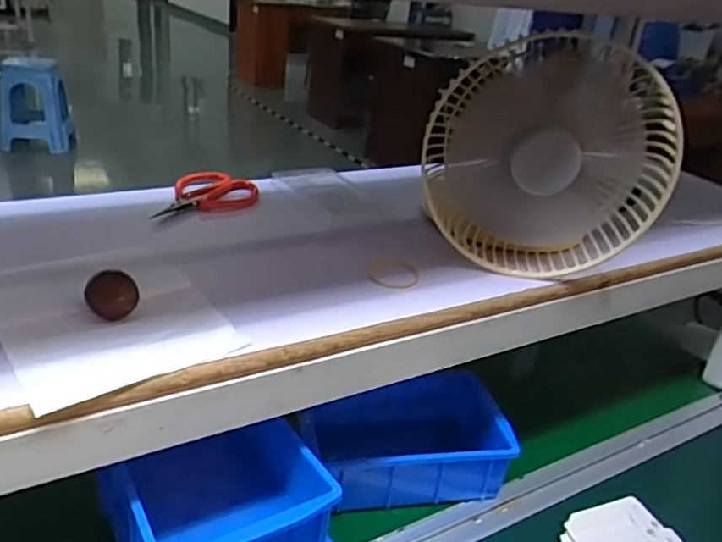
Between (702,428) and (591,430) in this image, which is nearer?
(702,428)

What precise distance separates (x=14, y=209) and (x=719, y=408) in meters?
0.801

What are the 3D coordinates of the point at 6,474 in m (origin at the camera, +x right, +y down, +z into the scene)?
(-0.193, 0.111, 0.353)

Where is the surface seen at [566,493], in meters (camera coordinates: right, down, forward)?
(0.205, 0.222, 0.649)

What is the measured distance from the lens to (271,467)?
1.792 ft

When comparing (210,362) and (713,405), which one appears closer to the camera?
(210,362)

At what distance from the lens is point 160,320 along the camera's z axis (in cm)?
43.4

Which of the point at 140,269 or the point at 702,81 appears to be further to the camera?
the point at 702,81

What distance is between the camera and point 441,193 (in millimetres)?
572

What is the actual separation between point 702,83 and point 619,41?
1.904m

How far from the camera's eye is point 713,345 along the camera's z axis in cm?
81.3

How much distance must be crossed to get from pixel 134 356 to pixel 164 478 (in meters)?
0.175

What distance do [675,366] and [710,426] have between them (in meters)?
0.110

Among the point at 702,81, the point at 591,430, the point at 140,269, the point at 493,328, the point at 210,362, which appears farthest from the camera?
the point at 702,81

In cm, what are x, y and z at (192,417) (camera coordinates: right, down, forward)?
(-10.6, 9.2, 40.9)

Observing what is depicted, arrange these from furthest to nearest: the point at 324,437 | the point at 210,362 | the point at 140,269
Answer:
the point at 324,437
the point at 140,269
the point at 210,362

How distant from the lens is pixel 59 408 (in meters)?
0.352

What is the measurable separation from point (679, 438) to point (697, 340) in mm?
153

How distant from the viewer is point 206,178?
2.181 feet

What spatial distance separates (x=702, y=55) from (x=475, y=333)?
96.47 inches

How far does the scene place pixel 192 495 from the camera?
51.4cm

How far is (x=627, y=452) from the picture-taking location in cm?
72.7

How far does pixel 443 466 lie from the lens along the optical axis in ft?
1.990
